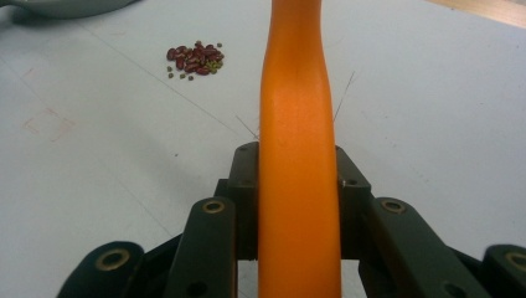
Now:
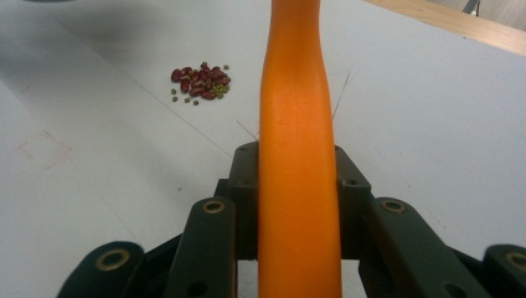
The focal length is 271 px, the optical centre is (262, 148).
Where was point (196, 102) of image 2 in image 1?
[191, 77]
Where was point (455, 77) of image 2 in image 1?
[442, 46]
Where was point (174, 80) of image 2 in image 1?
[169, 58]
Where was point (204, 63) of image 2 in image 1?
[198, 42]
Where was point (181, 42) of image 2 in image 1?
[176, 24]
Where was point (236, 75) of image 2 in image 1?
[229, 51]
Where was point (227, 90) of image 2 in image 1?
[221, 65]
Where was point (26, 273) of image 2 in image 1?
[38, 232]
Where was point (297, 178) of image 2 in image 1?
moved
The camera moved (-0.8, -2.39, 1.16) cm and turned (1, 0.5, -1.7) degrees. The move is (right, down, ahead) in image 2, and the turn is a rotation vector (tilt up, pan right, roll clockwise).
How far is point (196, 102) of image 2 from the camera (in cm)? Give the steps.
Match in image 1: (191, 77)
Lens distortion: small
Without the rotation = (191, 77) rotated by (-1, -0.5, 1.7) degrees = (191, 80)
Parallax in y = 80 - 102 = -22 px
Pixels from centre = 80 - 148 = -68 px
Depth = (focal length · move down - pixels from centre · move ahead) / parallax = (271 · (-2.39) - (-68) · 1.16) / (-22) = (-647.69 - (-78.88)) / (-22) = -568.81 / (-22) = 25.9 cm
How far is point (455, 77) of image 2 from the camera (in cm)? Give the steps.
Match in image 1: (442, 46)
Lens distortion: small
Without the rotation = (442, 46) rotated by (-1, -0.5, 1.7) degrees = (440, 57)
Parallax in y = 57 - 77 = -20 px
Pixels from centre = 57 - 148 = -91 px
Depth = (focal length · move down - pixels from centre · move ahead) / parallax = (271 · (-2.39) - (-91) · 1.16) / (-20) = (-647.69 - (-105.56)) / (-20) = -542.13 / (-20) = 27.1 cm
